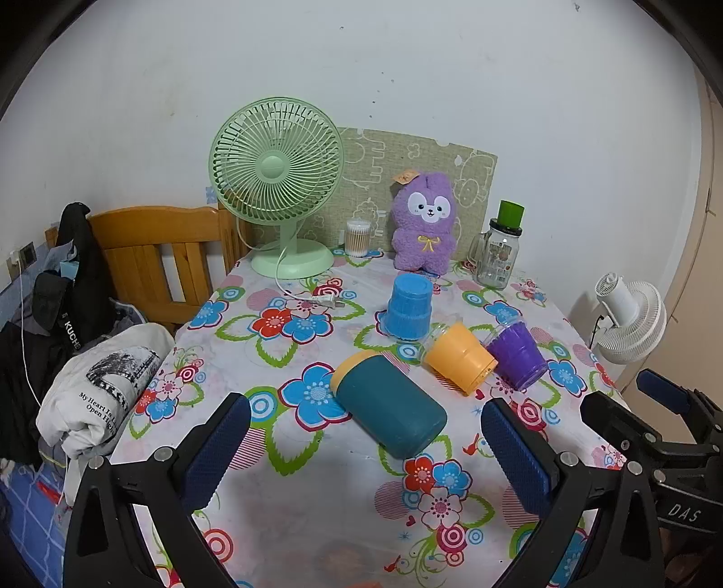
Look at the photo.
Looking at the picture, what's the actual width of the teal cup seen at (390, 405) (meters)? -> approx. 0.066 metres
Determine whether the blue cup seen at (406, 308) is narrower than 0.04 metres. Reply YES or NO. -> NO
Say which is nearer to the lens: the purple cup seen at (519, 355) or the cotton swab jar. -> the purple cup
Of the green fan and the teal cup seen at (390, 405), which one is farther from the camera? -> the green fan
Which is the far one, the blue cup seen at (406, 308) or the wooden chair? -> the wooden chair
